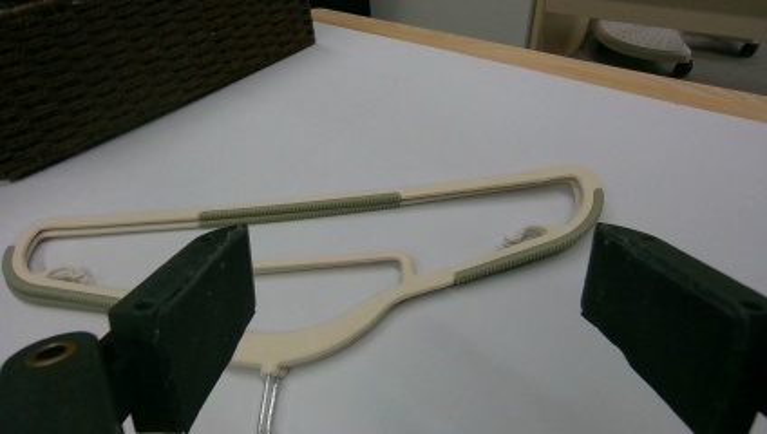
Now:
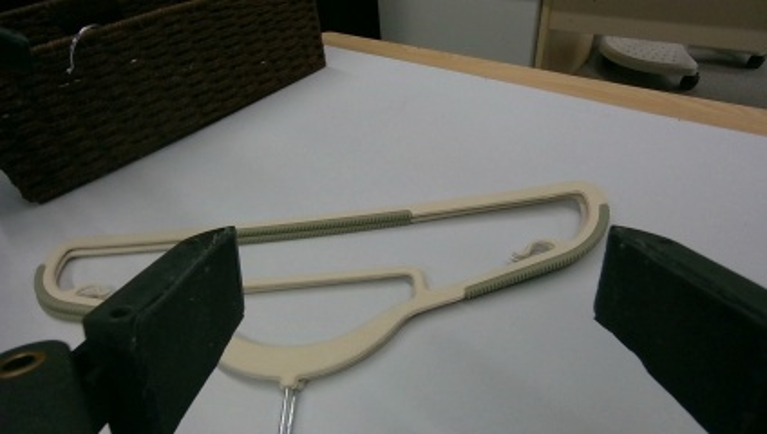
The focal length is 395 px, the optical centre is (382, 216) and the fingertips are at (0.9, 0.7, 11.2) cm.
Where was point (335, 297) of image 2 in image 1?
[320, 281]
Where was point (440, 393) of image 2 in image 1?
[426, 381]
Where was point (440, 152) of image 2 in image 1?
[431, 133]
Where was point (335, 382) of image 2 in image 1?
[318, 369]
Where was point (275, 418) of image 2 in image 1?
[256, 406]
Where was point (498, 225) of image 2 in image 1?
[489, 209]
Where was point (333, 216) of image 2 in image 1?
[320, 197]
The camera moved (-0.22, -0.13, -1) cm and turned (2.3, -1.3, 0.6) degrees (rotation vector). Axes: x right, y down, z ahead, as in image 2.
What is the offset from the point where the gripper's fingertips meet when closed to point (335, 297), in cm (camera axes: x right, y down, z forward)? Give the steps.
In image 1: (320, 281)
Lens distortion: small
With the camera's turn undone = (320, 281) rotated by (-2.3, 1.3, -0.6) degrees = (329, 298)
Shift in x = 329 - 335 = -6 px, too small to triangulate
Depth: about 24.9 cm
Right of the camera = (x - centre x) * depth / focal length = (335 - 382) * 24.9 / 395 = -3.0 cm
Down from the camera = (y - centre y) * depth / focal length = (297 - 216) * 24.9 / 395 = 5.1 cm
From the fingertips = (right, down, depth) - fingertips = (-3.0, 5.1, 24.9) - (0.9, 0.7, 11.2) = (-3.9, 4.4, 13.7) cm
Between the fingers? no
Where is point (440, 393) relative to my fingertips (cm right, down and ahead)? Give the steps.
In image 1: (426, 381)
Lens distortion: small
With the camera's turn undone = (426, 381) rotated by (-2.3, 1.3, -0.6) degrees = (438, 400)
Shift in y = 400 - 393 = 7 px, too small to triangulate
Depth: about 19.6 cm
Right of the camera = (x - centre x) * depth / focal length = (440 - 382) * 19.6 / 395 = 2.9 cm
Down from the camera = (y - centre y) * depth / focal length = (393 - 216) * 19.6 / 395 = 8.8 cm
From the fingertips = (right, down, depth) - fingertips = (2.9, 8.8, 19.6) - (0.9, 0.7, 11.2) = (2.0, 8.1, 8.4) cm
Between the fingers? no
